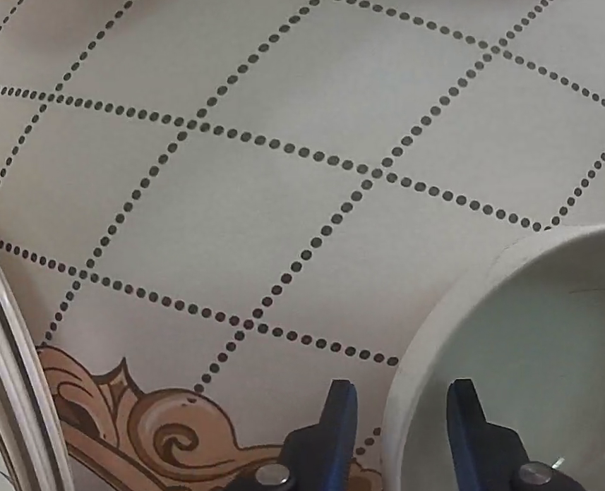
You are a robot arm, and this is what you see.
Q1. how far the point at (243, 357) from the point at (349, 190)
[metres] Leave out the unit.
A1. 0.064

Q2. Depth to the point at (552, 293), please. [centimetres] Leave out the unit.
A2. 13.2

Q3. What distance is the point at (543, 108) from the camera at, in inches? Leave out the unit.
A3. 5.2

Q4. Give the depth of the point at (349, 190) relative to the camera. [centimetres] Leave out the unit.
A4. 13.5

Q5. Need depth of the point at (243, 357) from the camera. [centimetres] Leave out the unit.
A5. 13.9

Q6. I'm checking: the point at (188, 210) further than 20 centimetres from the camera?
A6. nope

